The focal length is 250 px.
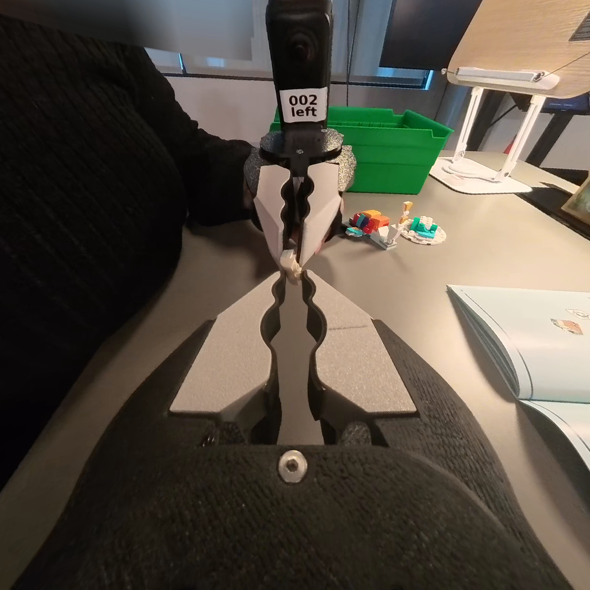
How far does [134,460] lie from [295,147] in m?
0.227

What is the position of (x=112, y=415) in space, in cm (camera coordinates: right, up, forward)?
(-11.9, -7.9, 16.2)

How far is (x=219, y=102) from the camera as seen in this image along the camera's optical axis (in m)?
2.414

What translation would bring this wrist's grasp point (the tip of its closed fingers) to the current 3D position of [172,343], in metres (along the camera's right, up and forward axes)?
(-0.101, -0.053, 0.051)

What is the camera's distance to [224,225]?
1.164 feet

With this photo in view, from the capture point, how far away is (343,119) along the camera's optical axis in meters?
0.538

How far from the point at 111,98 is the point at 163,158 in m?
0.054

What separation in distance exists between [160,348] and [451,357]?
0.237 m

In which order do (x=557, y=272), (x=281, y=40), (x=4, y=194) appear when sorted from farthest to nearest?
(x=557, y=272) → (x=281, y=40) → (x=4, y=194)

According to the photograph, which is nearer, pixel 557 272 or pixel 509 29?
pixel 557 272

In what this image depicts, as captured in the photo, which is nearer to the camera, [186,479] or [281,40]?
[186,479]

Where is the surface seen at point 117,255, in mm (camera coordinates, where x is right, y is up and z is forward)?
(-134, 30, 186)

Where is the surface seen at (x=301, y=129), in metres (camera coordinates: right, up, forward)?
(0.006, 0.153, 0.229)

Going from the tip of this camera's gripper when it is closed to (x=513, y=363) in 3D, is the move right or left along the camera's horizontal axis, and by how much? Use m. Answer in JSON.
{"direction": "right", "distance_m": 0.163}

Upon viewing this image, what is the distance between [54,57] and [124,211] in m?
0.101

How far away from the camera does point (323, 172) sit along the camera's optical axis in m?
0.190

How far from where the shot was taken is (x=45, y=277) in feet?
0.469

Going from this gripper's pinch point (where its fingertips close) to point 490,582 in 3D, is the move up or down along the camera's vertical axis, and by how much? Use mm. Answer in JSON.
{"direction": "down", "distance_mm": 57}

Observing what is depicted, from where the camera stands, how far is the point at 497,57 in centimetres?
44.5

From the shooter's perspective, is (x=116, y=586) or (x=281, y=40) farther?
(x=281, y=40)

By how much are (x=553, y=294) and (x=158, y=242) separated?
40.6cm

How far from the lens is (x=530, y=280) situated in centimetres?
28.2

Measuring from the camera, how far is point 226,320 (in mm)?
96

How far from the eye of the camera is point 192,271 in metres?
0.272

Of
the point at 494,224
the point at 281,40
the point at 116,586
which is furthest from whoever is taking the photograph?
the point at 494,224

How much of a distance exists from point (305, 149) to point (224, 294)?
0.150m

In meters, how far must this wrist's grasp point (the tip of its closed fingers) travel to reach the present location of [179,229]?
0.195
